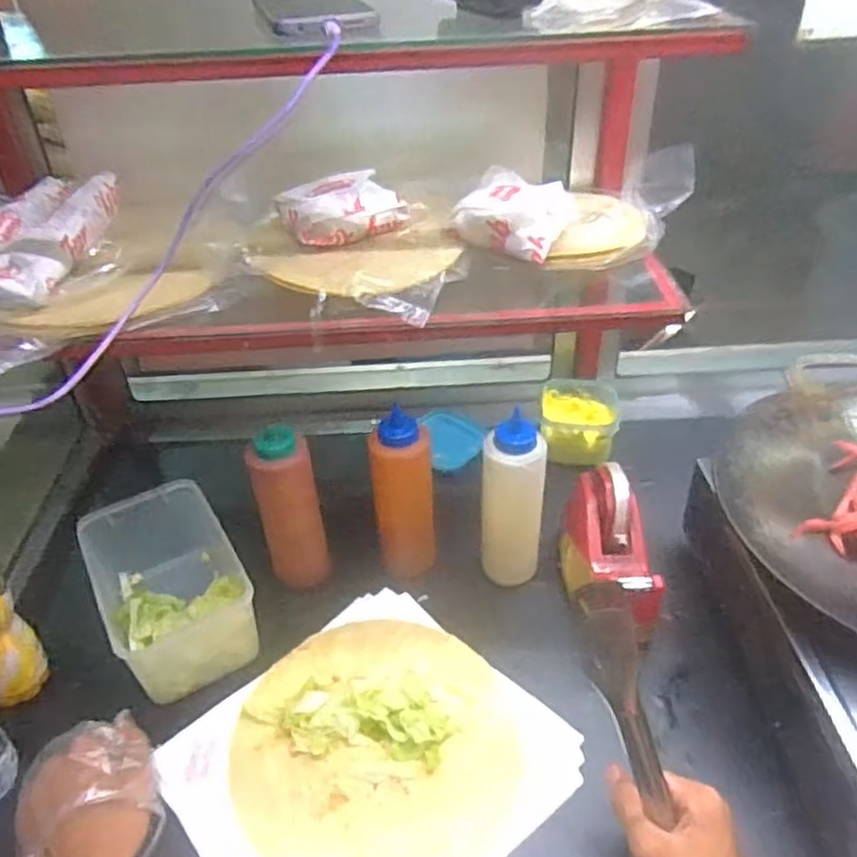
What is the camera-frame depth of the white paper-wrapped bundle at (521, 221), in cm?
71.5
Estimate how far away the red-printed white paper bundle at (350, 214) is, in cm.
71.2
